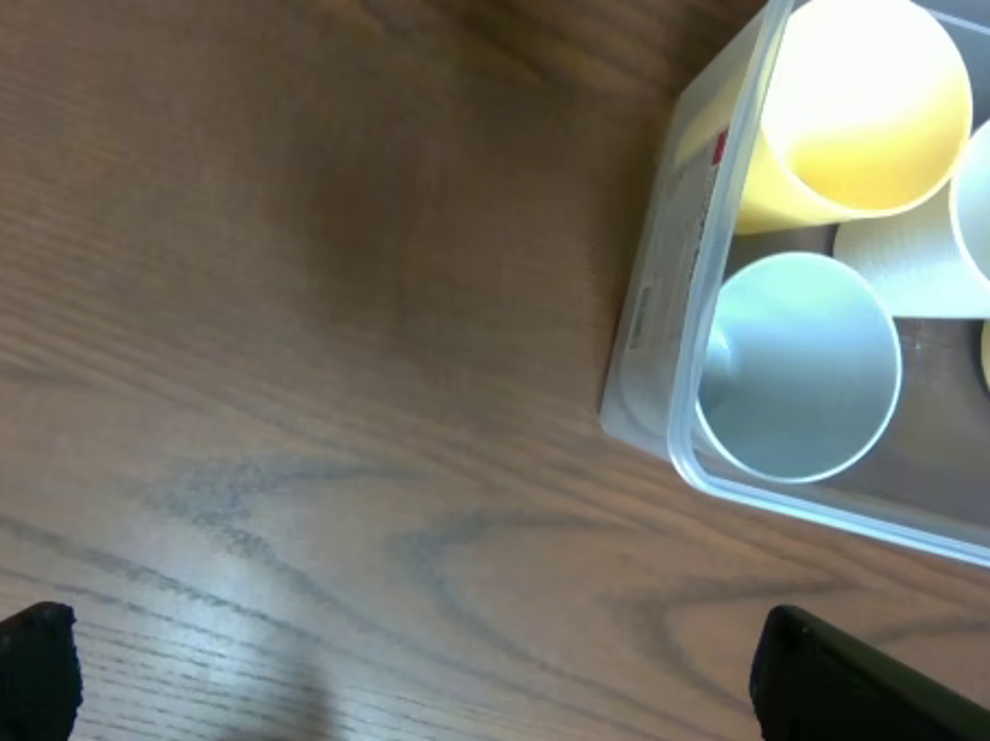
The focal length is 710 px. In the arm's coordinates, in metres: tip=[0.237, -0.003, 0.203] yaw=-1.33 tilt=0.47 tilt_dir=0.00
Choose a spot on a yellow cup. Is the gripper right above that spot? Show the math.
Yellow cup: pixel (868, 101)
Where the gripper would land: (346, 469)
Offset right in the picture: about 0.185 m
Offset up in the picture: about 0.141 m
Picture right, in the arm's axes = (cos(yaw), sin(yaw)) = (cos(-1.33), sin(-1.33)) = (0.238, -0.971)
Picture up, in the arm's axes = (-sin(yaw), cos(yaw)) = (0.971, 0.238)
Move = offset right * picture right + offset up * picture up = 0.185 * (0.238, -0.971) + 0.141 * (0.971, 0.238) = (0.181, -0.146) m
Target = tip + move = (0.237, -0.003) + (0.181, -0.146) = (0.418, -0.149) m
Distance to move = sqrt(0.181^2 + (-0.146)^2) = 0.233 m
Lined up (within 0.02 m)? 0.233 >= 0.02, so no
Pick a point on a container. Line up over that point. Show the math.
Container: pixel (960, 491)
Where the gripper would land: (346, 469)
Offset right in the picture: about 0.292 m
Offset up in the picture: about -0.012 m
Picture right, in the arm's axes = (cos(yaw), sin(yaw)) = (cos(-1.33), sin(-1.33)) = (0.238, -0.971)
Picture up, in the arm's axes = (-sin(yaw), cos(yaw)) = (0.971, 0.238)
Move = offset right * picture right + offset up * picture up = 0.292 * (0.238, -0.971) + (-0.012) * (0.971, 0.238) = (0.058, -0.286) m
Target = tip + move = (0.237, -0.003) + (0.058, -0.286) = (0.295, -0.289) m
Distance to move = sqrt(0.058^2 + (-0.286)^2) = 0.292 m
Lined up before the move (within 0.02 m)? 0.292 >= 0.02, so no
